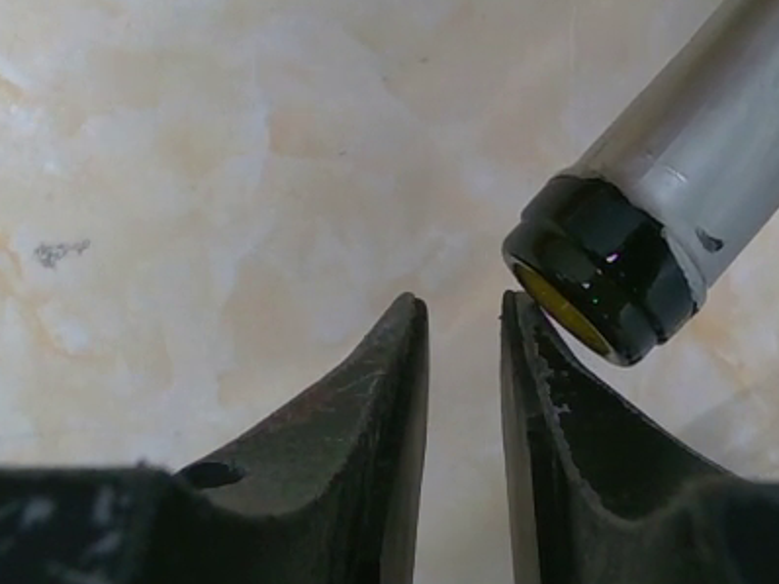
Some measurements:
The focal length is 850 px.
is a 5 centimeters opening between the fingers wide enough for the black cap at (588, 253)? -> yes
Which way sideways should the black cap at (588, 253) move so that it sits halfway across the photo horizontally? -> left
